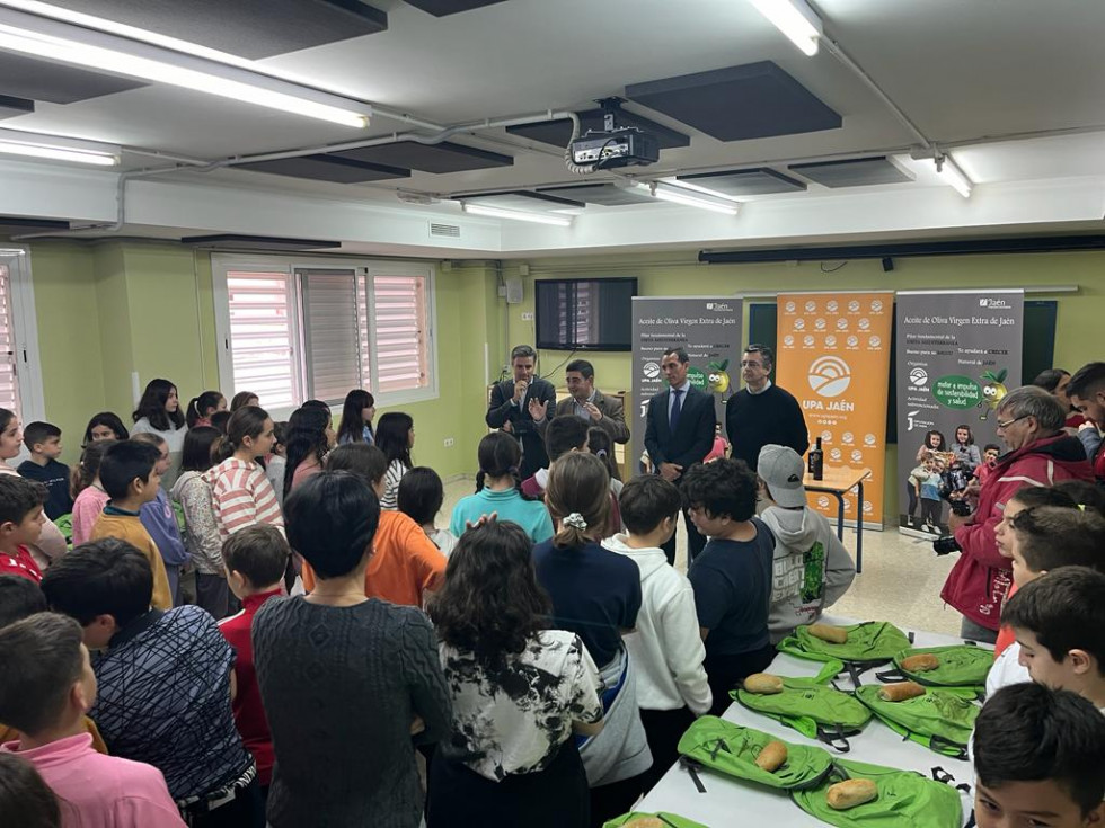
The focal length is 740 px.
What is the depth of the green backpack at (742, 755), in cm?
190.7
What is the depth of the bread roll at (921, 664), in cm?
233.4
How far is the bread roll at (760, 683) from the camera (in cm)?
220.5
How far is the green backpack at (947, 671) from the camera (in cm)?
230.9
